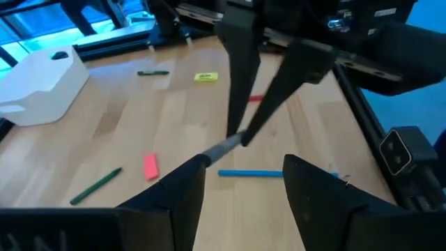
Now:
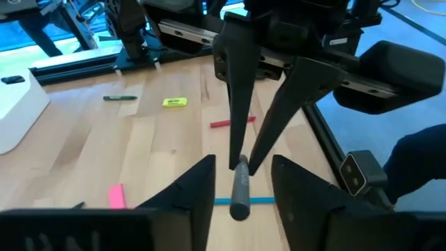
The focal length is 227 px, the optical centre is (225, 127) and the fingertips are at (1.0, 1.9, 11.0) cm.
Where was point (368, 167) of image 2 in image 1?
[414, 144]
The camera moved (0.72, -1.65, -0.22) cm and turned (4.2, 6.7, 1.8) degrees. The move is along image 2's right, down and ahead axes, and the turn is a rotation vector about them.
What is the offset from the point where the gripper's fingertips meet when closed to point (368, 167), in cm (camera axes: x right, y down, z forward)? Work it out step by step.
In image 1: (414, 144)
Lens distortion: small, but there's too little parallax to triangulate reliably
Depth by eye ≈ 26.2 cm
Right of the camera ≈ 16.8 cm
Down from the camera ≈ 4.6 cm
Offset = (right, down, depth) − fingertips = (16.8, 4.6, 26.2) − (1.0, 1.9, 11.0) = (15.8, 2.7, 15.2) cm
Between the fingers? no
